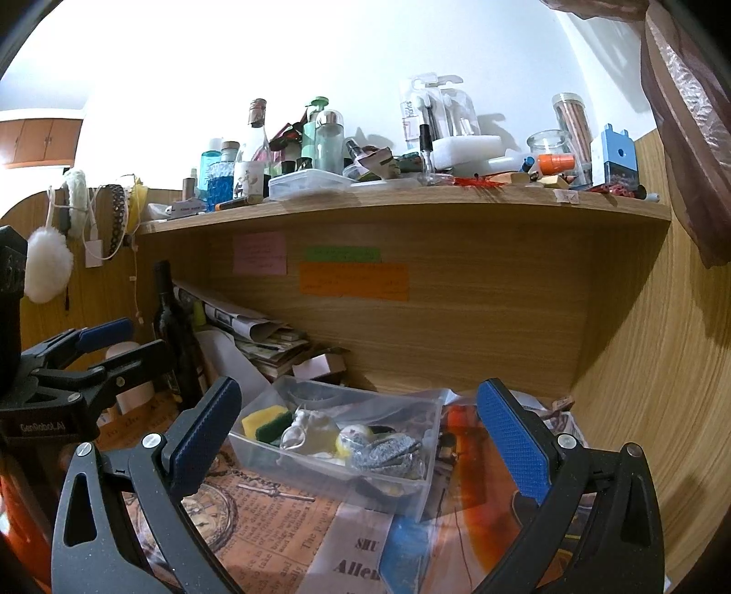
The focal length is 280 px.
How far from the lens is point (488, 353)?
43.3cm

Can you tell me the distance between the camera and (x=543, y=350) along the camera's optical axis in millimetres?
393

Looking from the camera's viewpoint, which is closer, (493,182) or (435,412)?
(493,182)

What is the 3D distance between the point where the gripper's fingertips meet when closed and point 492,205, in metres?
0.187

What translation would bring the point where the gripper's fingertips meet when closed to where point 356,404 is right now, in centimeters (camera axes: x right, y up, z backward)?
(-0.6, -12.8, -30.4)

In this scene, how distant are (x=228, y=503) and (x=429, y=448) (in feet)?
0.828

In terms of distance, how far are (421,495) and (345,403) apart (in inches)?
9.09

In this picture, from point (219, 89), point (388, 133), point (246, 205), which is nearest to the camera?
point (246, 205)

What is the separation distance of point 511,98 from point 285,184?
1.368 feet

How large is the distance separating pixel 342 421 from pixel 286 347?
0.519 feet

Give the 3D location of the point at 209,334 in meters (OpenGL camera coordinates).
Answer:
(-0.258, -0.055, -0.436)

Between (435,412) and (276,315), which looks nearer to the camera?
(435,412)

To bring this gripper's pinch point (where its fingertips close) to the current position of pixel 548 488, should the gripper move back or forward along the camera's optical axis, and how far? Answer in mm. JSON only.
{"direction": "back", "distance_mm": 79}

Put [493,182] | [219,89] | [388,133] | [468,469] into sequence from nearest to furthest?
[493,182], [468,469], [388,133], [219,89]

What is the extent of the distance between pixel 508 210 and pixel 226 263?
57.4 centimetres

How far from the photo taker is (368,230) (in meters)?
0.463

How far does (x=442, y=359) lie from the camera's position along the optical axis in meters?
0.464

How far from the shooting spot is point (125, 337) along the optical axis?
6.92 inches

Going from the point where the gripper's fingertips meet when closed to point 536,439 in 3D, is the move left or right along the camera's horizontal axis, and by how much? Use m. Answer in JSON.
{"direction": "right", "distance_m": 0.053}

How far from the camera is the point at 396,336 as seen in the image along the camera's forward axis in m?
0.486

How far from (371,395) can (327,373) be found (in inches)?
3.81

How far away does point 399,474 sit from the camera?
245 millimetres

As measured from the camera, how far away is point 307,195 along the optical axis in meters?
0.253

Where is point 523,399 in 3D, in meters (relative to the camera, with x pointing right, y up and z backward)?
(0.293, -0.173, -0.417)

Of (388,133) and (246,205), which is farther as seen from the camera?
(388,133)

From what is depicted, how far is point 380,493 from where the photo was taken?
0.246 m

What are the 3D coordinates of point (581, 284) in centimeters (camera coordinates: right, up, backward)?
(35.7, 2.9, -34.7)
